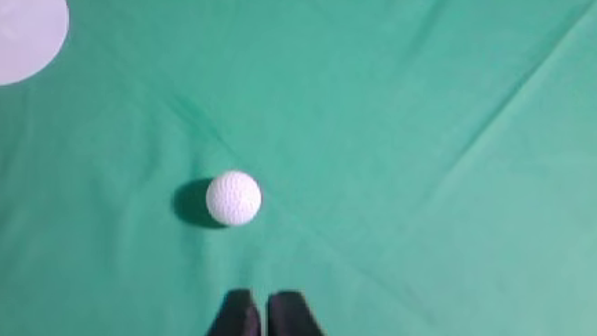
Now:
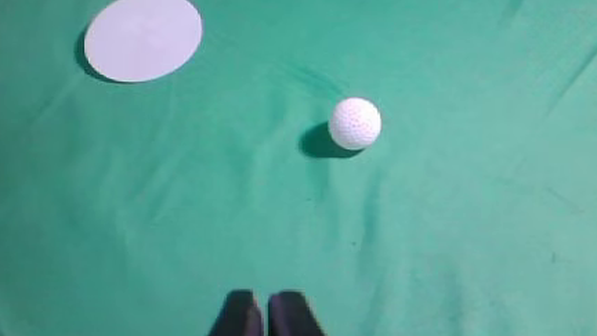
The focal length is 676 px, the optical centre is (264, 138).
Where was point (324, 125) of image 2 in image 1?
[200, 186]
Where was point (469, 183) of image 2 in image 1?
[341, 274]
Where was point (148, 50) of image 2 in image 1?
[2, 40]
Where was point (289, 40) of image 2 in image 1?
[170, 54]
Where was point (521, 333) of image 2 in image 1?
out of view
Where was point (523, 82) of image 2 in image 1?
[407, 155]
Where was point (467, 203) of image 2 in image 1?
[336, 299]
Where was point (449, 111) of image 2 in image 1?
[332, 181]
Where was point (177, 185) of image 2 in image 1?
[33, 240]
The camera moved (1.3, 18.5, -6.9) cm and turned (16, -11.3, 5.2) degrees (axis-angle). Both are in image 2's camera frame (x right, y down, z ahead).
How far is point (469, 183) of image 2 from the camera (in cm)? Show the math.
In image 1: (341, 274)
Lens distortion: small
Without the rotation = (341, 274) rotated by (-16, 11.3, -5.2) degrees = (521, 485)
Shift in y = 485 - 183 = 302 px
Pixels from centre = 485 - 138 = 347 px
Depth = (focal length * move down - pixels from centre * move ahead) / shift = (676 * 18.5 - 347 * (-6.9)) / 302 = (12506 - (-2394.3)) / 302 = 14900.3 / 302 = 49.3 cm
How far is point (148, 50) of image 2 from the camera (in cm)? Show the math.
In image 1: (2, 40)
Lens distortion: small
Without the rotation = (2, 40) rotated by (-16, 11.3, -5.2) degrees = (147, 248)
Shift in y = 248 - 50 = 198 px
Pixels from centre = 248 - 138 = 110 px
Depth = (focal length * move down - pixels from centre * move ahead) / shift = (676 * 18.5 - 110 * (-6.9)) / 198 = (12506 - (-759)) / 198 = 13265 / 198 = 67.0 cm
